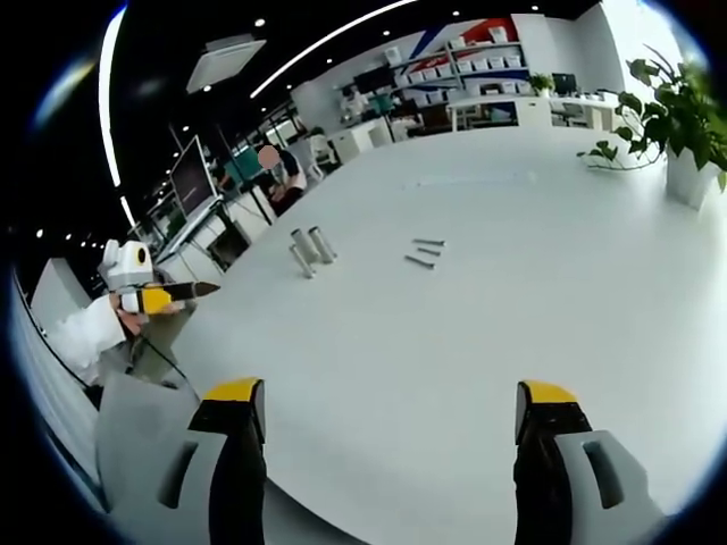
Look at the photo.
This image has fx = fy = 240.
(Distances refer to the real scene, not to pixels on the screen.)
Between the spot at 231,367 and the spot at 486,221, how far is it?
I get 448 millimeters.

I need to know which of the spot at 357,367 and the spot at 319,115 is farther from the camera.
The spot at 319,115.

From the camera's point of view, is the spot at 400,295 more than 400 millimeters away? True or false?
False

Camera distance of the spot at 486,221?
It's 335 millimeters away.

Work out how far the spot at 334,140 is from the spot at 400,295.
Estimated: 3639 millimeters.

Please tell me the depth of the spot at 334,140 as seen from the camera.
About 3176 millimeters from the camera.

